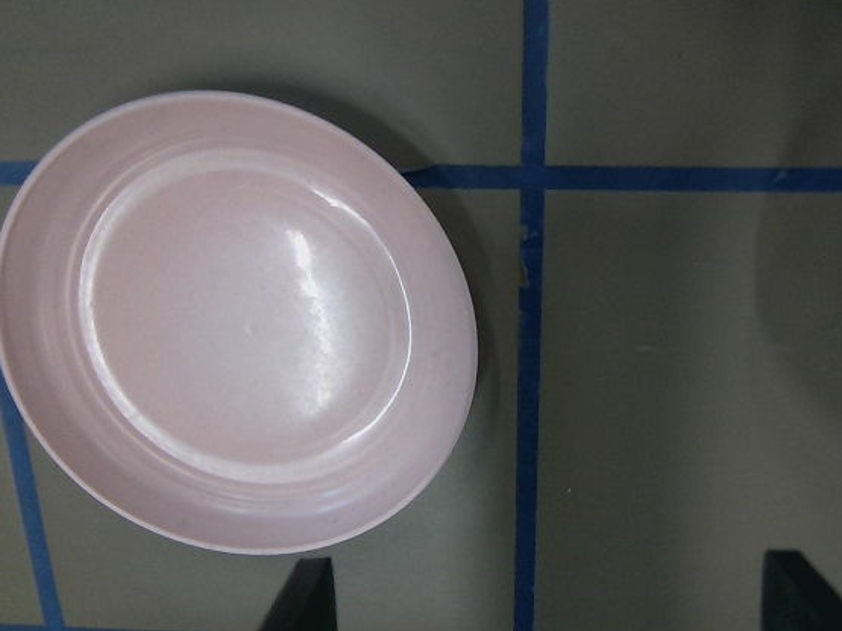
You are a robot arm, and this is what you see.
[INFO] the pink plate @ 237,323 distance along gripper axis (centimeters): 12.4
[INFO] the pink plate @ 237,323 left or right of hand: left
